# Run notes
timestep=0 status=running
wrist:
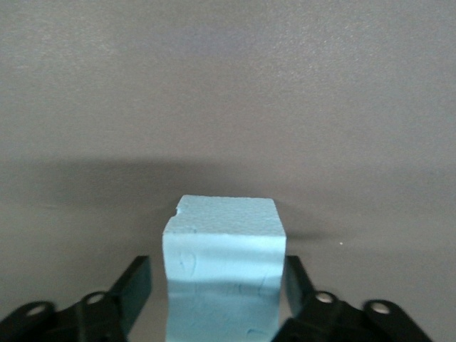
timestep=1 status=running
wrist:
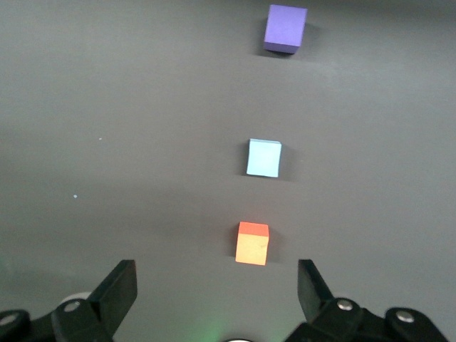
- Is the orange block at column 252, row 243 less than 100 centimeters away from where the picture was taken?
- yep
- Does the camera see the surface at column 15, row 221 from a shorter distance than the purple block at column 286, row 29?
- nope
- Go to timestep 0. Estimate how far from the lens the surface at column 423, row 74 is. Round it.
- 17 centimeters
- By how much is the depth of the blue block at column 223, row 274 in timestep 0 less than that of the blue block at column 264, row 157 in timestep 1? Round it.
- 39 centimeters
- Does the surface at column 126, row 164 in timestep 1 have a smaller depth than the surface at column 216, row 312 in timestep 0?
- nope
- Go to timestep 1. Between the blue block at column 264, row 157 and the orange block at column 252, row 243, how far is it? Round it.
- 18 centimeters
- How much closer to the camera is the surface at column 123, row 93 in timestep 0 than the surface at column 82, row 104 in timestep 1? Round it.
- 41 centimeters
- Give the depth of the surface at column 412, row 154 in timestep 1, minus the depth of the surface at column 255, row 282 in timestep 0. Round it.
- 42 centimeters
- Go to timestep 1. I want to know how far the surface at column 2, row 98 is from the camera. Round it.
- 60 centimeters
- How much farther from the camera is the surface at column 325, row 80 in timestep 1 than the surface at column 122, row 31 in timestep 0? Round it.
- 37 centimeters
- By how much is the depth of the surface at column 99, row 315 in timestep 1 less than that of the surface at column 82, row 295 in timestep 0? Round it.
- 9 centimeters
